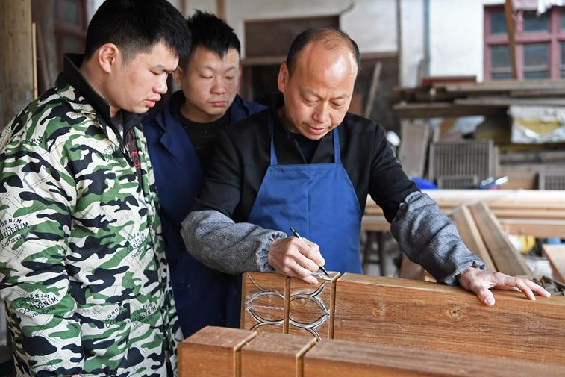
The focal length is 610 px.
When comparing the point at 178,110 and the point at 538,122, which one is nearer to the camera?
the point at 178,110

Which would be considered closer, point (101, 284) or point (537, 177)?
point (101, 284)

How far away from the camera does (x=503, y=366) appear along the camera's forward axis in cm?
94

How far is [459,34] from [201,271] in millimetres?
9044

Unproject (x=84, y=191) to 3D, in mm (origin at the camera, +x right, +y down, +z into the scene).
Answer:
(-542, 8, 1693)

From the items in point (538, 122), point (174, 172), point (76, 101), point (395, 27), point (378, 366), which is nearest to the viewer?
point (378, 366)

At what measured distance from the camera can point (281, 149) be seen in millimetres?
1903

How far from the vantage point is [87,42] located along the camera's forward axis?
6.08ft

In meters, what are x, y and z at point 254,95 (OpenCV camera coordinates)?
(-0.54, -1.79, 11.72)

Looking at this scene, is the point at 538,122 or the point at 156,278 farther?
the point at 538,122

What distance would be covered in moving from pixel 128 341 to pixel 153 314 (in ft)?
0.43

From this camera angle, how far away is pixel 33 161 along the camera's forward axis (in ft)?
5.24

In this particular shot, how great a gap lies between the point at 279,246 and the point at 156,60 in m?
0.68

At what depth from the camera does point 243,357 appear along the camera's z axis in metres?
1.03

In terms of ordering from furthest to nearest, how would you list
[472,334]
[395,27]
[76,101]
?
[395,27], [76,101], [472,334]

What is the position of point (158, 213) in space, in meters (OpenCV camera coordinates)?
(-0.42, 0.08, 2.11)

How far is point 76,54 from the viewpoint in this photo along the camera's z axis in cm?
188

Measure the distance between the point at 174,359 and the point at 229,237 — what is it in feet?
2.15

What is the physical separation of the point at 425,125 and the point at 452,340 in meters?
8.10

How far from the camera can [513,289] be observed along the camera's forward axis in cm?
144

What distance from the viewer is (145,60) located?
178cm

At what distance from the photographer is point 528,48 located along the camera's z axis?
1013 centimetres

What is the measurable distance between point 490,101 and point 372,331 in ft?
25.9
